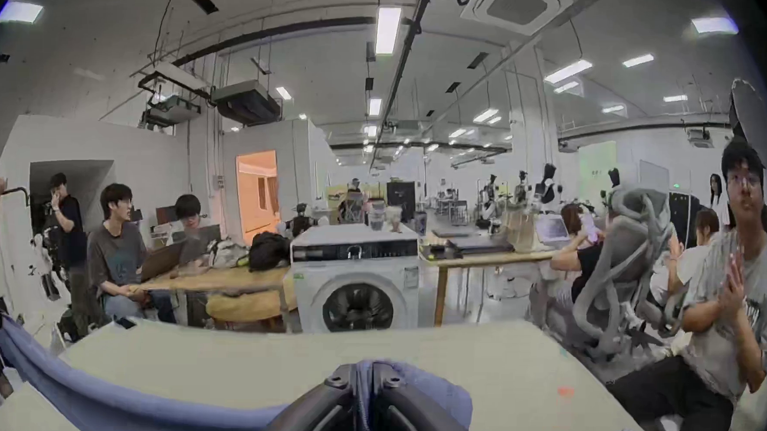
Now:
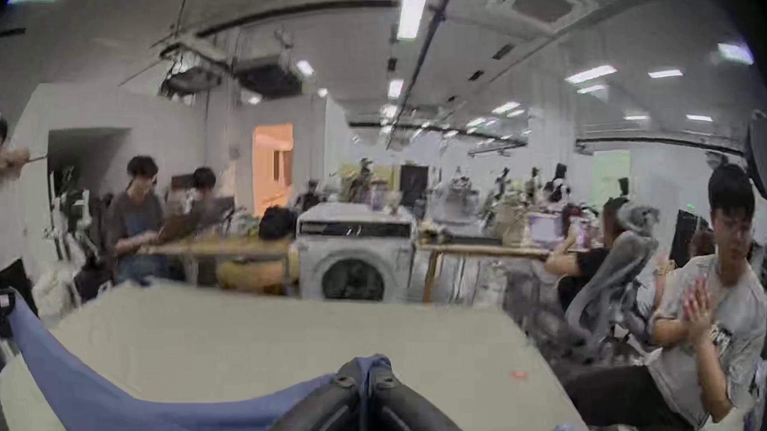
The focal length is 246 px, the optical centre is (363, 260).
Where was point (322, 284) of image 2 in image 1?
[323, 312]
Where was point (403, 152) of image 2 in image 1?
[387, 170]
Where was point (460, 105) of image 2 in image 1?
[439, 118]
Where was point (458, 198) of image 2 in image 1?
[447, 210]
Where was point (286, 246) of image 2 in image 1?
[280, 275]
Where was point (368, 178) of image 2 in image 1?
[361, 197]
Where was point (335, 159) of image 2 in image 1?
[320, 183]
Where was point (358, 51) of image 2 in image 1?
[335, 72]
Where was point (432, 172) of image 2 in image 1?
[418, 187]
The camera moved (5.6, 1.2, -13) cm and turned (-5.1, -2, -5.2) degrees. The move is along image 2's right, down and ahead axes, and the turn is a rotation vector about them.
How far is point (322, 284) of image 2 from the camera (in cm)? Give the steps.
Match in image 1: (323, 312)
Lens distortion: small
Corrected for the turn = (323, 312) rotated by (5.1, 2, 5.2) degrees = (329, 286)
Disparity in x = 329 - 322 = 7 px, too small to triangulate
Depth ~ 134.5 cm
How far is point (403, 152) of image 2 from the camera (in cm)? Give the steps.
Match in image 1: (387, 170)
Lens distortion: too large to triangulate
Depth ~ 744.0 cm
